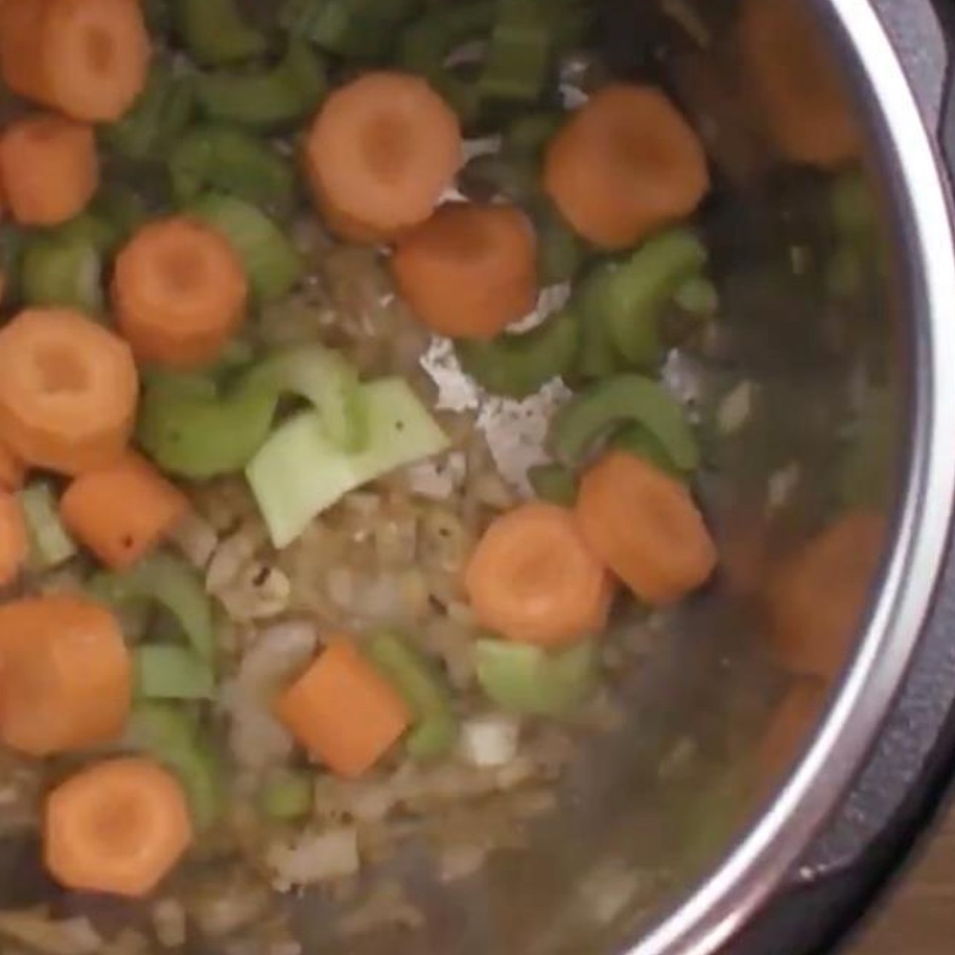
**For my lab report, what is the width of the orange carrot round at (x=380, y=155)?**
27 mm

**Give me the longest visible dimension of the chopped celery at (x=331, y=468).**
29 mm

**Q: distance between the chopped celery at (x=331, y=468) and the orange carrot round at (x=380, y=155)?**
48 mm

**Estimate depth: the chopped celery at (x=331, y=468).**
548 mm

